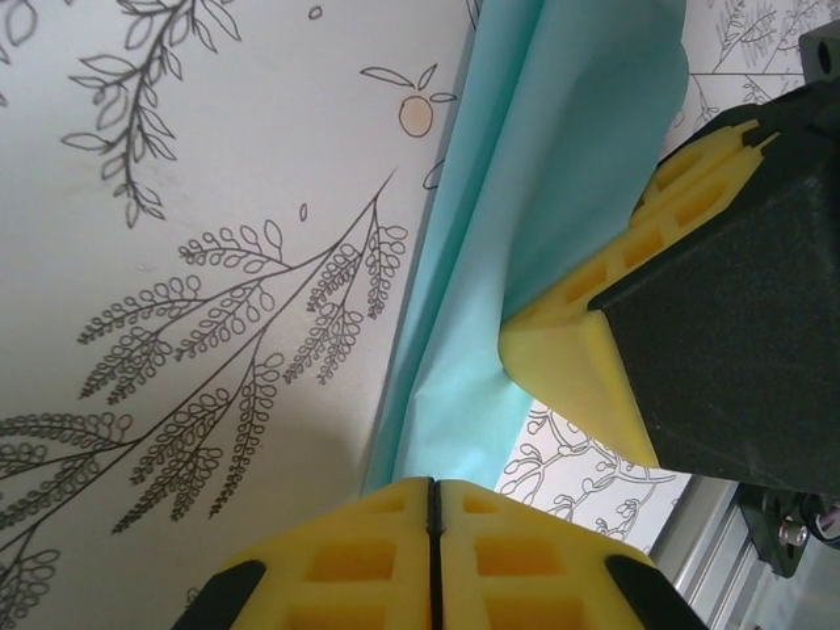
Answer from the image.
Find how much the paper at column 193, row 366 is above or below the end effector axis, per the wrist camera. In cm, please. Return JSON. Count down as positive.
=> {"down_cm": -2.9}
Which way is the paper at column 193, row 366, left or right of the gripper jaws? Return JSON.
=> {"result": "left"}
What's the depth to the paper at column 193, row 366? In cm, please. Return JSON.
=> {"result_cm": 8.2}
